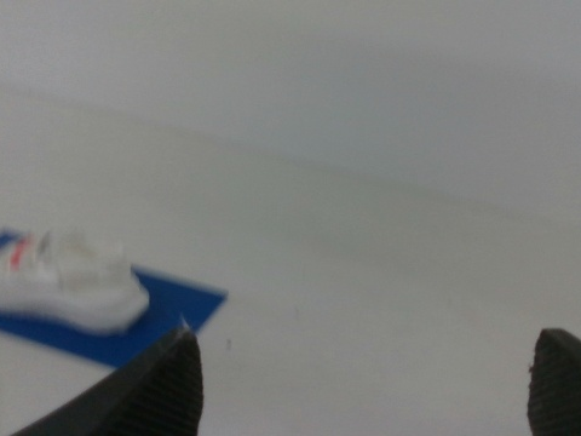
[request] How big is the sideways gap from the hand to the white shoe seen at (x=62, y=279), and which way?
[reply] left by 18.3 cm
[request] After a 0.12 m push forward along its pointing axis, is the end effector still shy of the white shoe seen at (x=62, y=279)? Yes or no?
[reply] yes
